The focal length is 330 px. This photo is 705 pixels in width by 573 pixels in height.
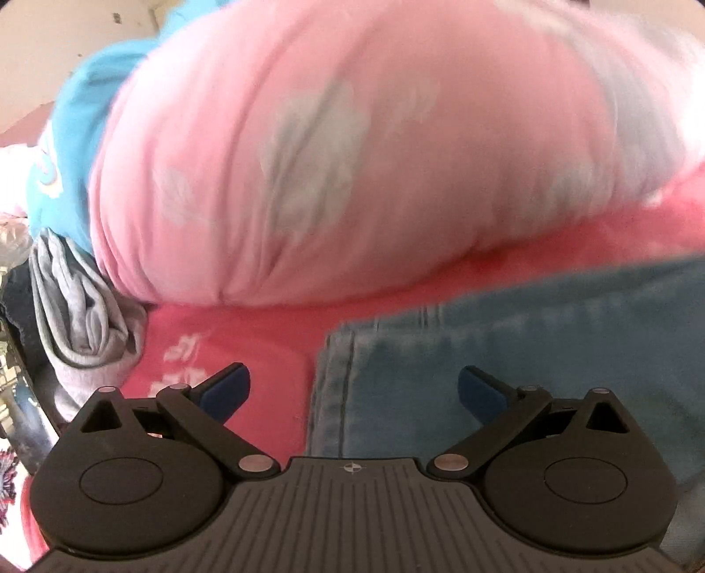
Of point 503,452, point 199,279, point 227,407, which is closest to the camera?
point 503,452

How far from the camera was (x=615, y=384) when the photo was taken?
0.12 m

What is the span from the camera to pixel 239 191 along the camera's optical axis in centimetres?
15.6

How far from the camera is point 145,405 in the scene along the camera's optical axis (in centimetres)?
7.8

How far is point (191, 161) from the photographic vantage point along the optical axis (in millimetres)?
147

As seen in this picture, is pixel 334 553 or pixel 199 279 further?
pixel 199 279

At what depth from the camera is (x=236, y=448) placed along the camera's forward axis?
0.07 metres

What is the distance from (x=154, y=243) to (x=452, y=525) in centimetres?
19.8

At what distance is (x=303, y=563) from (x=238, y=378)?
90 millimetres

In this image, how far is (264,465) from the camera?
0.06m

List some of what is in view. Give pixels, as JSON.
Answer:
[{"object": "light blue cloth", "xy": [74, 132]}, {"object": "crumpled grey garment", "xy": [83, 318]}, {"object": "blue fleece garment", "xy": [506, 352]}, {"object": "pink blanket", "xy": [247, 334]}]

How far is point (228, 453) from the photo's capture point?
0.06 m

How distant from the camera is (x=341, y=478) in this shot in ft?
0.19

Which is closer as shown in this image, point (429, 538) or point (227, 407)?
point (429, 538)

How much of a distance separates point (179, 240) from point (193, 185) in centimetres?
3.4

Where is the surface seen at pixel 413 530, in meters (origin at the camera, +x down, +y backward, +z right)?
(0.041, -0.045, 0.010)

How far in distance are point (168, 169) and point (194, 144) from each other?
0.02 meters

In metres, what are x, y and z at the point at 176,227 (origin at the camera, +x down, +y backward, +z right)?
(-0.036, -0.164, -0.101)
